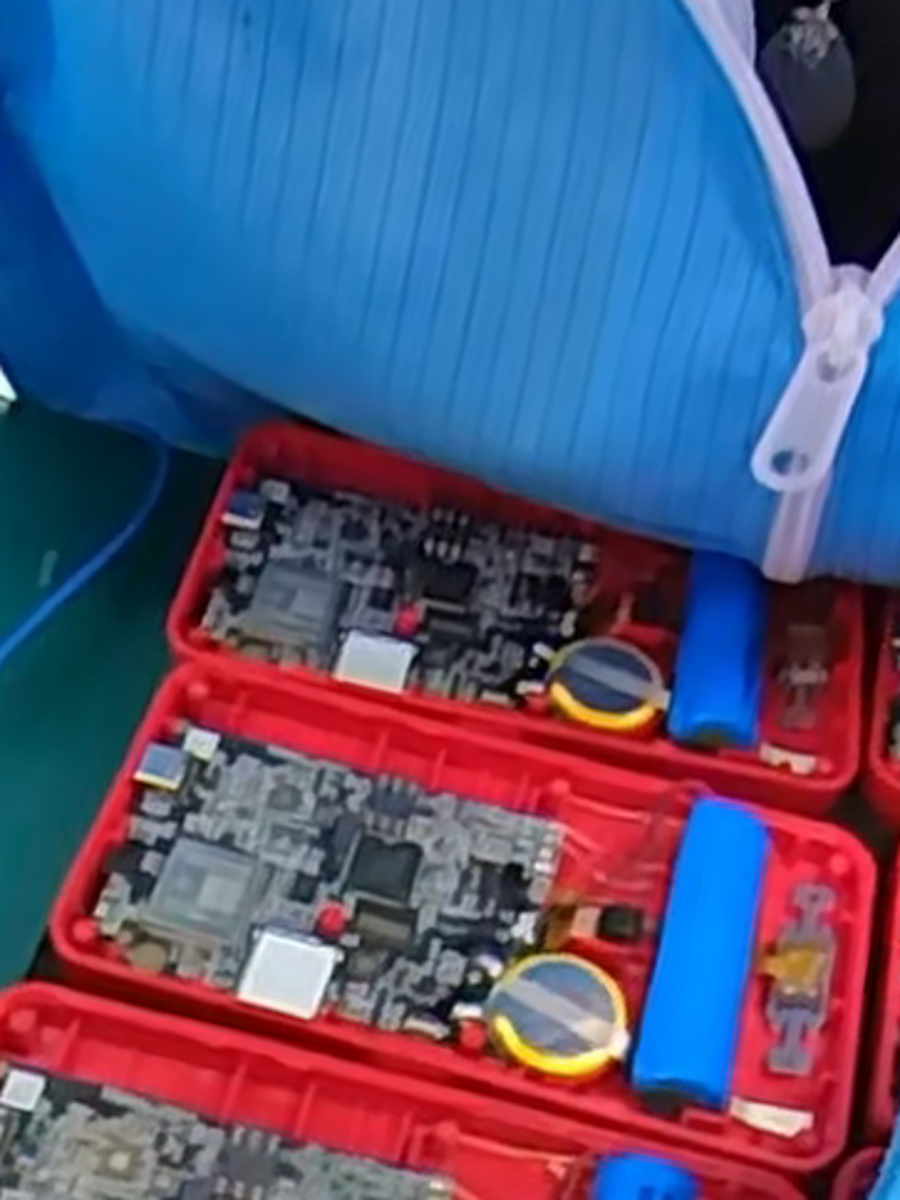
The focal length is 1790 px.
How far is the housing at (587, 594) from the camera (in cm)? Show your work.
Edge pixels: (198, 533), (862, 703)
Actual span ~ 12.3 cm
Span in the image = sqrt((862 - 198)**2 + (703 - 533)**2) = 685 px
Distance = focal length * actual span / span in the image = 1790 * 12.3 / 685 = 32.1 cm
